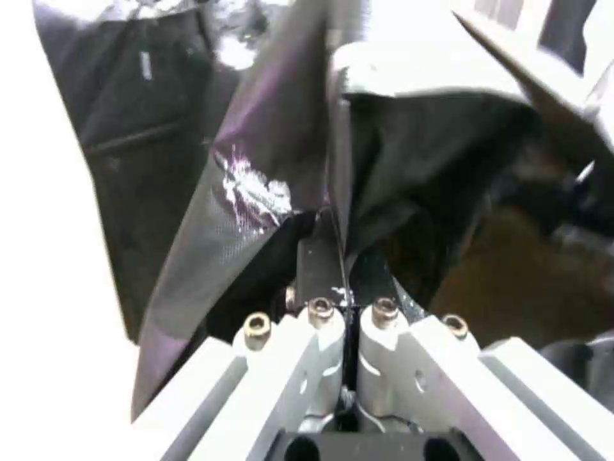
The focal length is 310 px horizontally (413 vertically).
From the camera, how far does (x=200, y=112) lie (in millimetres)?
286

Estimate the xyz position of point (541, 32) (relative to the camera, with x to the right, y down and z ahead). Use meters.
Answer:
(0.491, -0.313, 0.643)

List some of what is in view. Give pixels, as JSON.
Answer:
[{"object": "trash bag", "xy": [268, 129]}]

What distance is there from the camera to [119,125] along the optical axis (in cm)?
26.3

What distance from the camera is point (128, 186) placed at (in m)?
0.28

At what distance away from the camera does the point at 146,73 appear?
260mm

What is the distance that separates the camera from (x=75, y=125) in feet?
0.82

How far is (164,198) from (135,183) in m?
0.03

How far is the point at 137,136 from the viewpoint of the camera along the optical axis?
0.27m

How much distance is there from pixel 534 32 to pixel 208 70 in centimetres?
69.3

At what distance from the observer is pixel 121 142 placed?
0.27m

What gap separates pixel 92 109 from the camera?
0.25m

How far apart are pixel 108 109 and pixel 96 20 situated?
49 millimetres

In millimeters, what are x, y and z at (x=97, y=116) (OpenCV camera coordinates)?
(-171, -72, 255)

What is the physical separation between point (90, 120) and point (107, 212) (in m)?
0.07
